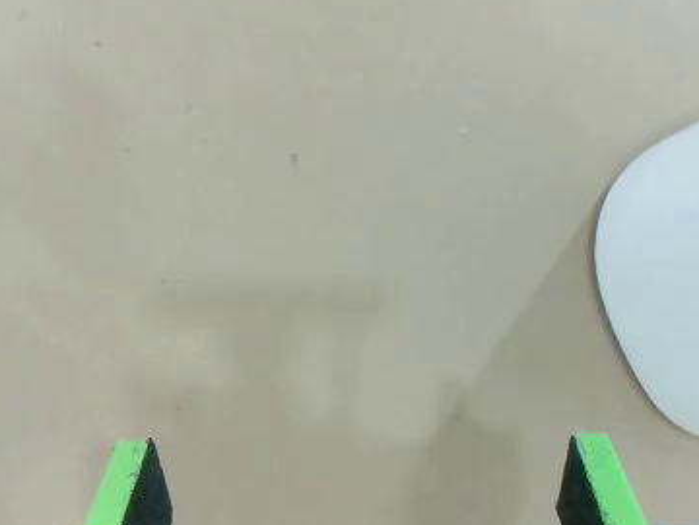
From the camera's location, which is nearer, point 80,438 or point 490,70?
point 80,438

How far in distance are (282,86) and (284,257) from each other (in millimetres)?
64

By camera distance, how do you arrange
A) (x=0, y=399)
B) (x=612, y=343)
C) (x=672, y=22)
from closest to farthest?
1. (x=0, y=399)
2. (x=612, y=343)
3. (x=672, y=22)

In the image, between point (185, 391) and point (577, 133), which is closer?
point (185, 391)

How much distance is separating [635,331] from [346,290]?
0.108 meters

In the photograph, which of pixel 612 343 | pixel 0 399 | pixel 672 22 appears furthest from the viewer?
pixel 672 22

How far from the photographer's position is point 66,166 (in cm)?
24.3

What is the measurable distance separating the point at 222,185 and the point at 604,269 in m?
0.145

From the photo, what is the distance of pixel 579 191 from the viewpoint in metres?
0.268

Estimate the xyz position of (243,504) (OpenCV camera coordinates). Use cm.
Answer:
(-3.8, 8.4, 23.7)

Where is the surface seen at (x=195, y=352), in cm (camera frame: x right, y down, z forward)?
(-5.4, 3.1, 24.1)

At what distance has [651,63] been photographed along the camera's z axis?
0.922ft

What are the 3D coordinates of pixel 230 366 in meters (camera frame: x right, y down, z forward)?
(-0.042, 0.036, 0.242)

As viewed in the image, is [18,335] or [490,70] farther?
[490,70]

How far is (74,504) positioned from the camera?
0.229 meters

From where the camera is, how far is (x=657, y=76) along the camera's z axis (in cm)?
28.0

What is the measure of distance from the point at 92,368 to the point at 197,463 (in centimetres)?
4.9

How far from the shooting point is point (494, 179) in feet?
0.864

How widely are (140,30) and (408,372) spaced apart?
16.2 cm

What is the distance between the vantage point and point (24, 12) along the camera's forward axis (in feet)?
0.809

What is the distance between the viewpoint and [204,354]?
0.241 metres

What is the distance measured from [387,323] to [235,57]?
4.45 inches

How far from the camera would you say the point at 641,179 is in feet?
0.807
